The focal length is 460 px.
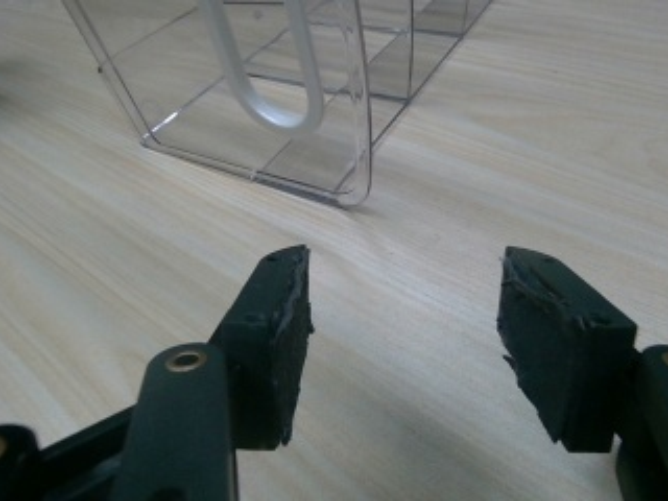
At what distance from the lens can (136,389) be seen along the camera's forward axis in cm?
14.9

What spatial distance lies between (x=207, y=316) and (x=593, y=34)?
0.266 meters

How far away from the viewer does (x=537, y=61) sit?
0.246m

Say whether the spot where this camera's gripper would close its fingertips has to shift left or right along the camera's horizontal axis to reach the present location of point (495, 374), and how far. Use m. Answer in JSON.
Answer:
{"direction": "right", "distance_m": 0.032}

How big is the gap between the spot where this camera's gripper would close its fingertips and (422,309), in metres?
0.044

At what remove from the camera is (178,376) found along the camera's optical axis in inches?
2.52

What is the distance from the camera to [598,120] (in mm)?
204

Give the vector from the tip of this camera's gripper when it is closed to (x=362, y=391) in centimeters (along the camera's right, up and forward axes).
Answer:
(-0.8, -3.6, 2.4)

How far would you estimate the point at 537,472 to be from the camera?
11.3cm

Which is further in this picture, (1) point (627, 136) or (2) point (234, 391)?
(1) point (627, 136)

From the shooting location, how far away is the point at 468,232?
170 mm

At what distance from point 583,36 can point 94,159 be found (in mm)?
283

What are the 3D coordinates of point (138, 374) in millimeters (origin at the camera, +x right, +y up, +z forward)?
(-64, -41, 153)

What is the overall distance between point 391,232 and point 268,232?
0.050m

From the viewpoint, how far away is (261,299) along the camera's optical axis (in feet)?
0.256

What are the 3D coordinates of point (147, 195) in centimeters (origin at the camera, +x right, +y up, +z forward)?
(-8.6, 2.6, 21.6)

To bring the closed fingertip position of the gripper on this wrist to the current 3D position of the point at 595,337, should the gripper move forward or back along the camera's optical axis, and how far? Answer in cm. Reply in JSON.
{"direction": "back", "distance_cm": 4.8}

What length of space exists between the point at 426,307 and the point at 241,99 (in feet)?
0.538

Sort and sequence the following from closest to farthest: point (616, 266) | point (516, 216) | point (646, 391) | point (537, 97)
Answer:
point (646, 391) < point (616, 266) < point (516, 216) < point (537, 97)

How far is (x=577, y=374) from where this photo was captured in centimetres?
6.6

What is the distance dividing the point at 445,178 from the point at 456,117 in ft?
0.152

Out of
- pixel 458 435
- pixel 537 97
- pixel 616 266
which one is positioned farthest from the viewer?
pixel 537 97

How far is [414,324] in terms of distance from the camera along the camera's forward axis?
0.148 metres

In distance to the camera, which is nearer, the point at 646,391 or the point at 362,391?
the point at 646,391

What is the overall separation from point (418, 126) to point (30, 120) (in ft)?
0.763

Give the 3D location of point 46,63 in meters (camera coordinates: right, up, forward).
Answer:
(-0.205, 0.134, 0.338)
